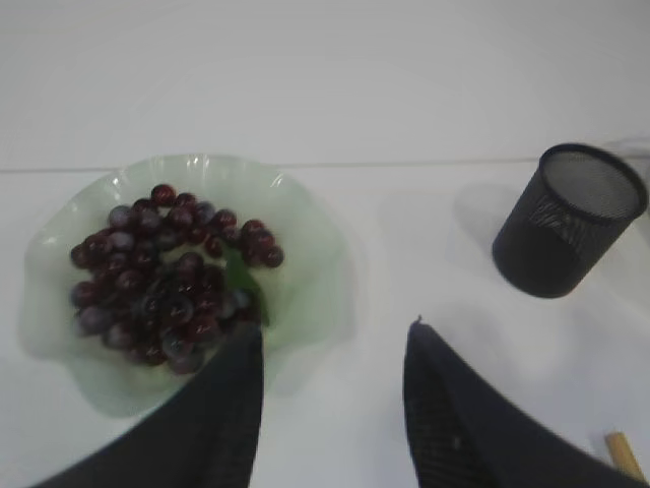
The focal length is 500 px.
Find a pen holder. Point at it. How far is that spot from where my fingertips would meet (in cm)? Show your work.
Where the fingertips would meet: pixel (334, 359), depth ≈ 12.0 cm
Pen holder: pixel (569, 218), depth ≈ 36.8 cm
Ahead = object depth - fingertip depth = 36.8 - 12.0 = 24.8 cm
Right of the fingertips ≈ 17.6 cm
Down from the fingertips ≈ -3.9 cm
Straight-line distance = √(ahead² + right² + down²) = √(24.8² + 17.6² + (-3.9)²) = 30.7 cm
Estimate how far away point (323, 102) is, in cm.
57.7
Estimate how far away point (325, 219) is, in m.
0.39
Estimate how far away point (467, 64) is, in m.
0.67
